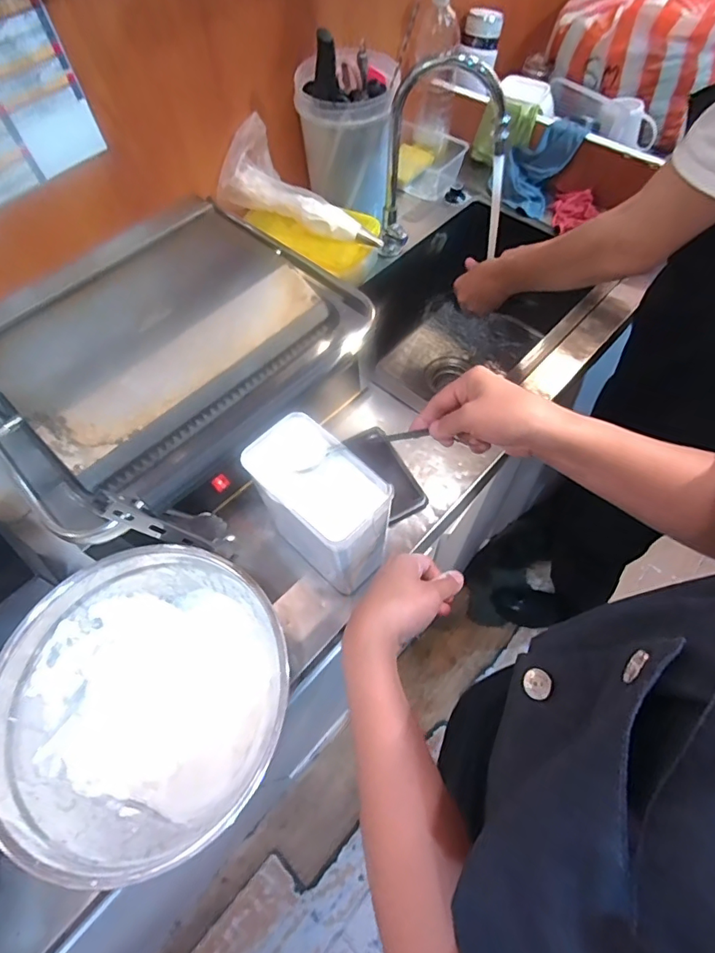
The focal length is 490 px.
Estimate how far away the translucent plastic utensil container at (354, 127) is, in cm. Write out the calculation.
Endpoints: (353, 47), (335, 205)
Real size: about 26.3 cm
Size in pixels = sqrt((353 - 335)^2 + (205 - 47)^2) = 159 px
Distance = focal length * real size / size in pixels = 490 * 26.3 / 159 = 81.1 cm
